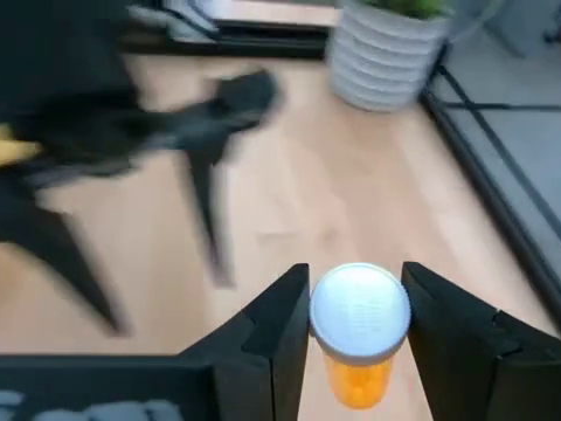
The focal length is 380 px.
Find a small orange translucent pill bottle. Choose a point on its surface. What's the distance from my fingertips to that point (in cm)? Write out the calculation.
Where the fingertips would meet: at (354, 277), depth ≈ 10.9 cm
Small orange translucent pill bottle: at (360, 313), depth ≈ 9.3 cm
Forward = object depth − fingertip depth = 9.3 − 10.9 = -1.6 cm
Right of the fingertips ≈ 0.0 cm
Down from the fingertips ≈ 0.6 cm
Straight-line distance = √(forward² + right² + down²) = √((-1.6)² + 0.0² + 0.6²) = 1.7 cm
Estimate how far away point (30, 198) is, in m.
0.163
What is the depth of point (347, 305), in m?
0.095
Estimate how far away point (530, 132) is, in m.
2.053
